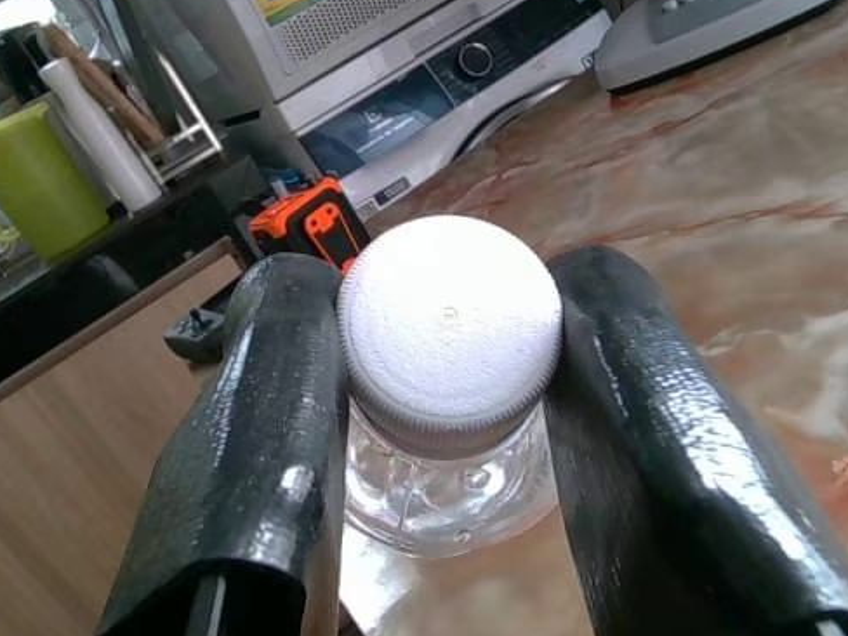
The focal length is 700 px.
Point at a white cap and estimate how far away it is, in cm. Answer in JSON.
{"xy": [447, 303], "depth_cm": 8.6}
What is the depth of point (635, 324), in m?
0.08
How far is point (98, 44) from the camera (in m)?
1.15
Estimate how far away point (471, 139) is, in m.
0.98
